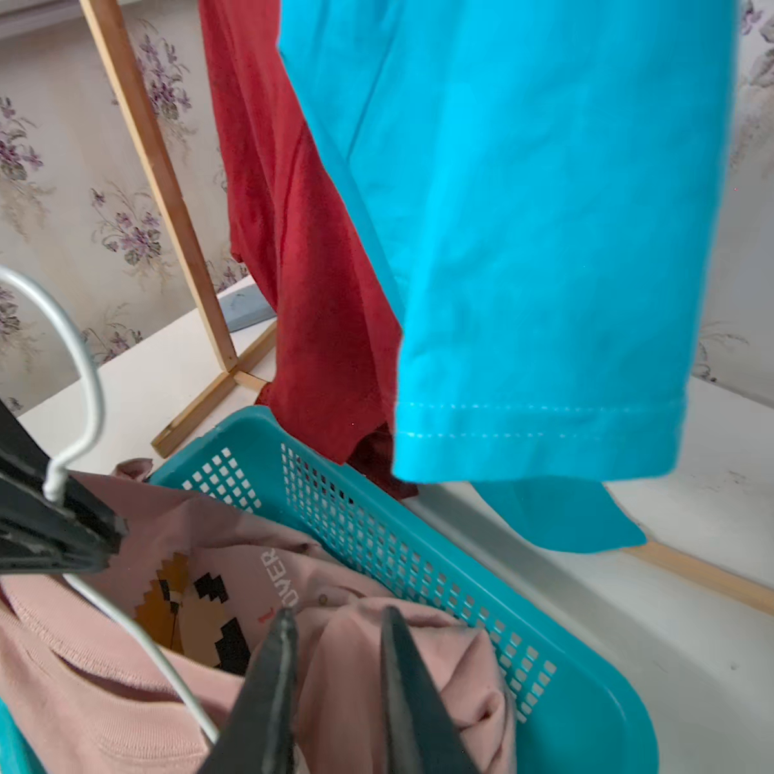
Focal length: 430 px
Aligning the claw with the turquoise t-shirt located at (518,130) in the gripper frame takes 3.3 cm right and 9.1 cm up.
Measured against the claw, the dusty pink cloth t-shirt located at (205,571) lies left.
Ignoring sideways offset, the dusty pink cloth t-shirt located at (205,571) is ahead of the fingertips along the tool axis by 18.4 cm.
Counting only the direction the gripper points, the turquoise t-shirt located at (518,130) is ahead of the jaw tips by 2.7 cm.
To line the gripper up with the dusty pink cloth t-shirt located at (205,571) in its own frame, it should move 10.3 cm left and 19.0 cm down.
